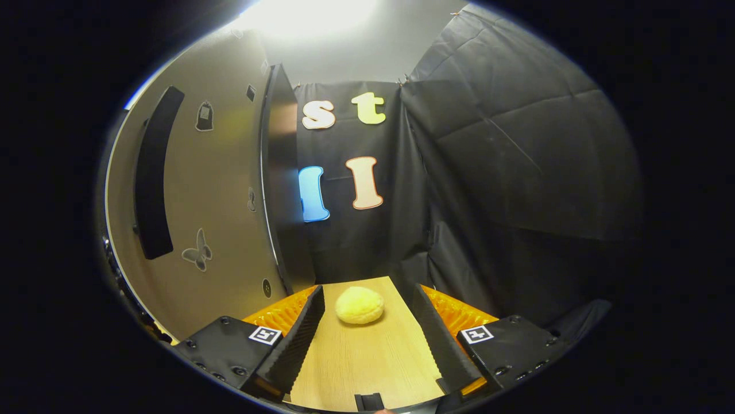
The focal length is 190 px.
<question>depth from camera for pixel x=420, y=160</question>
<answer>110.1 cm</answer>
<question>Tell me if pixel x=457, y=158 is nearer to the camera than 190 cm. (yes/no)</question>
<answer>yes</answer>
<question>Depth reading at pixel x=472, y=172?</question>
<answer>68.1 cm</answer>
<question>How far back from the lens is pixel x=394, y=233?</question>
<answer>111.0 cm</answer>
